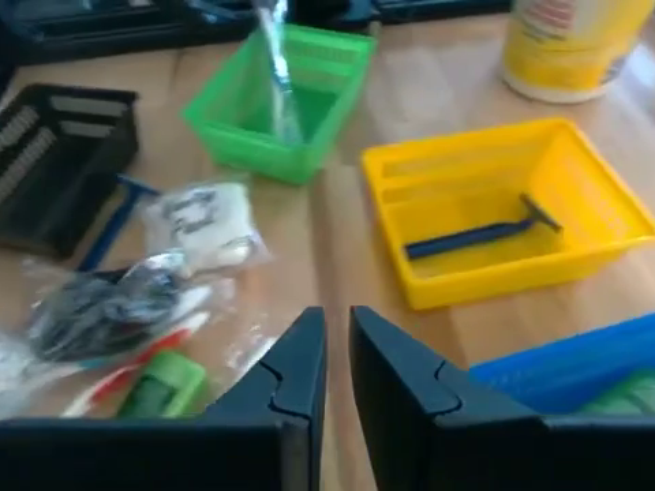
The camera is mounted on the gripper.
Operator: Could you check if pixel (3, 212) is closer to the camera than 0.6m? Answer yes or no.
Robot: yes
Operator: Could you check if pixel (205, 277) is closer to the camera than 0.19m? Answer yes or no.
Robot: no
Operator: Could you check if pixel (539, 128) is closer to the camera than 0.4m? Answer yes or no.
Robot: yes
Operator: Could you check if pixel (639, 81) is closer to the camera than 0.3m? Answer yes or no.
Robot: no
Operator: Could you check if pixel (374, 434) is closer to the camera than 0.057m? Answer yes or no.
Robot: no
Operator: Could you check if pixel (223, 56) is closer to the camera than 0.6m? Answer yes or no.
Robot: yes
